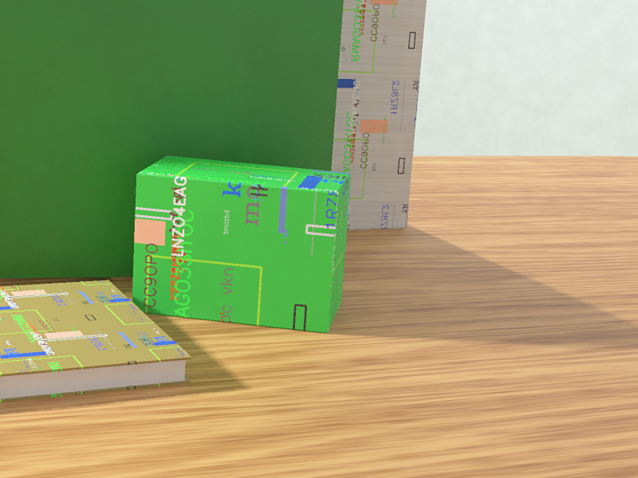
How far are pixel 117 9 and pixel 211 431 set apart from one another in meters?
0.249

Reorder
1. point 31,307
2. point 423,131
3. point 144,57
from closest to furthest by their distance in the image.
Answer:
point 31,307 < point 144,57 < point 423,131

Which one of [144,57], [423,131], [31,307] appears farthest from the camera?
[423,131]

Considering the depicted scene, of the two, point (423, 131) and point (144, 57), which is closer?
point (144, 57)

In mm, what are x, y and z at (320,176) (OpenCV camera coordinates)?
(1, -31, 603)

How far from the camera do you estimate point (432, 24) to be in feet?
13.216

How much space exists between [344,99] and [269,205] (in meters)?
0.217

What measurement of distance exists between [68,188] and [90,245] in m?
0.033

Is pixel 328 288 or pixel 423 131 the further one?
pixel 423 131

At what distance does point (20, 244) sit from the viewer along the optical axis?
0.629m

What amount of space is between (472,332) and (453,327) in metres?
0.011

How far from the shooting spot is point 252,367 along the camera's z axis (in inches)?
20.93

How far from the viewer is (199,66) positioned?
0.632 meters

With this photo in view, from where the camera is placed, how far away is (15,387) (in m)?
0.476

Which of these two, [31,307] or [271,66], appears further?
[271,66]

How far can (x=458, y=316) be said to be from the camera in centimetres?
62.7

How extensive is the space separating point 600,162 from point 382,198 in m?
0.410

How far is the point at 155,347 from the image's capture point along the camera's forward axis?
1.682ft

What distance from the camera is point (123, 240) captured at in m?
0.643

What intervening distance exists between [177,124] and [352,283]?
13.0cm

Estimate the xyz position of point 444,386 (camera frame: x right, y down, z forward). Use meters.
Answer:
(0.054, 0.063, 0.525)

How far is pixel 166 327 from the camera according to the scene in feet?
1.896

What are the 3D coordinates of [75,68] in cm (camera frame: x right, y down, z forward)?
(-12.2, -8.6, 61.5)
